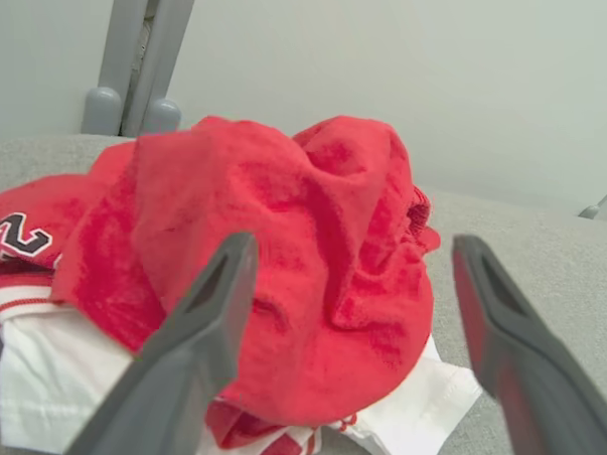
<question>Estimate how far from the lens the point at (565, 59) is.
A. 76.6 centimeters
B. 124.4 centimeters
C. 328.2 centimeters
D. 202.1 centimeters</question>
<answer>A.</answer>
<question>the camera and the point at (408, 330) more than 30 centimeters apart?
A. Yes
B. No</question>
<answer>B.</answer>
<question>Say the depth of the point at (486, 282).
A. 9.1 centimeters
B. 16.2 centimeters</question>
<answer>A.</answer>
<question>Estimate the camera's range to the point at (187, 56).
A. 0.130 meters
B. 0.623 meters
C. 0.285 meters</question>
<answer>B.</answer>
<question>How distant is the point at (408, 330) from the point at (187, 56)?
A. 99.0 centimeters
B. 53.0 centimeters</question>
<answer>B.</answer>
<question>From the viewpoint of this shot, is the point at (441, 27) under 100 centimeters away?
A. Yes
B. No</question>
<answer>A.</answer>
